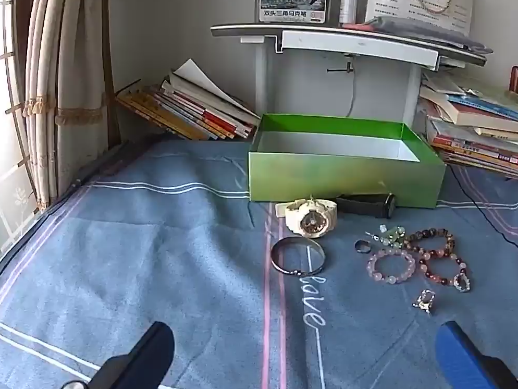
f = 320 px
<question>So the gripper opens to 4 inches. Is the cream watch at x=309, y=218 too wide for it?</question>
<answer>no</answer>
<question>To get the green box at x=301, y=156 over to the black watch at x=379, y=206, would it have to go right or left in the image?</question>
<answer>right</answer>
<question>With the green box at x=301, y=156 as the fixed target, is the cream watch at x=309, y=218 moved down or up in the image?</question>
<answer>up</answer>
